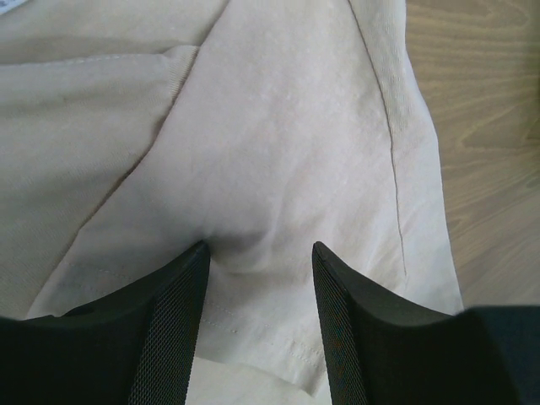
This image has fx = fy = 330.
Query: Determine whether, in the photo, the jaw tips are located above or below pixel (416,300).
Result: above
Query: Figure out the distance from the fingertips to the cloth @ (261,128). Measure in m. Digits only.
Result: 0.056
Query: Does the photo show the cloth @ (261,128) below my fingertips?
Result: no
